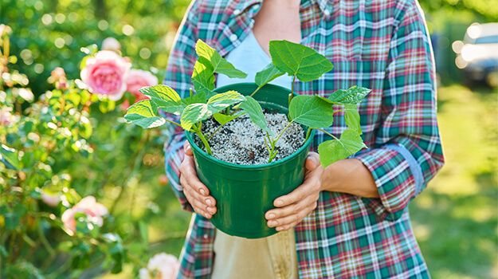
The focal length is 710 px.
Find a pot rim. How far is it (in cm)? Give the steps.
Position in the image: (250, 167)
Edge pixels: (190, 143), (312, 139)
Size in pixels = √((312 - 190)² + (143 - 139)²) = 122 px
True size ≈ 18.2 cm
Distance = focal length · true size / size in pixels = 710 · 18.2 / 122 = 105.9 cm
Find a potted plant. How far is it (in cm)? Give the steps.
Position in the image: (247, 100)
Edge pixels: (127, 119), (357, 114)
Size in pixels = √((357 - 127)² + (119 - 114)²) = 230 px
True size ≈ 34.8 cm
Distance = focal length · true size / size in pixels = 710 · 34.8 / 230 = 107.4 cm
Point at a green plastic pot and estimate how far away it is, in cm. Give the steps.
Position in the image: (250, 180)
Edge pixels: (234, 234), (272, 86)
Size in pixels = √((272 - 234)² + (234 - 86)²) = 153 px
True size ≈ 24.1 cm
Distance = focal length · true size / size in pixels = 710 · 24.1 / 153 = 111.8 cm
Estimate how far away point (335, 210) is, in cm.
135.1
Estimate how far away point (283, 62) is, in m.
1.069
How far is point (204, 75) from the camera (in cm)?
109.6
